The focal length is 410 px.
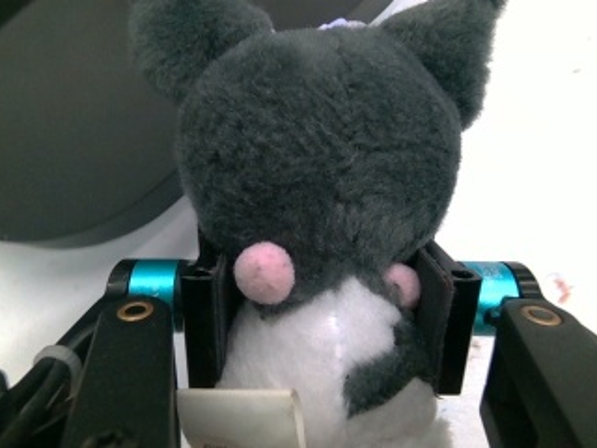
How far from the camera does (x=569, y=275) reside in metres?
0.192

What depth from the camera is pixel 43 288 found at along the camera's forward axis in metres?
0.176

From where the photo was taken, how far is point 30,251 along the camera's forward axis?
0.179m

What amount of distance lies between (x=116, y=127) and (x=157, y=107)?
0.072 feet

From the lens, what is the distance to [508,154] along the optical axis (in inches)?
7.90

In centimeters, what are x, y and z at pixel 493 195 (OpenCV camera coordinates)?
(9.1, -1.4, 19.6)

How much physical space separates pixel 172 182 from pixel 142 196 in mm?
14

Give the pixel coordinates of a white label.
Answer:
(241, 415)

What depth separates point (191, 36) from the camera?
7.1 cm

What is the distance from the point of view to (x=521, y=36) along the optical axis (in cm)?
21.3

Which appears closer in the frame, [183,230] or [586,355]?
[586,355]

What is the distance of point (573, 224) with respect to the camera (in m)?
0.196

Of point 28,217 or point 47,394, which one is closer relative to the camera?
point 47,394

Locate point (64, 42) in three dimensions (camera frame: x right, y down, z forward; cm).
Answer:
(-11.8, -9.2, 19.5)

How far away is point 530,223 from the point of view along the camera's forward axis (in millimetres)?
195

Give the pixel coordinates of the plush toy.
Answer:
(321, 176)

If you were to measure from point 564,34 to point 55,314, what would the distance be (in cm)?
28.5

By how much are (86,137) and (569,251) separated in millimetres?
232

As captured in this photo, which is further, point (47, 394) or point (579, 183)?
point (579, 183)
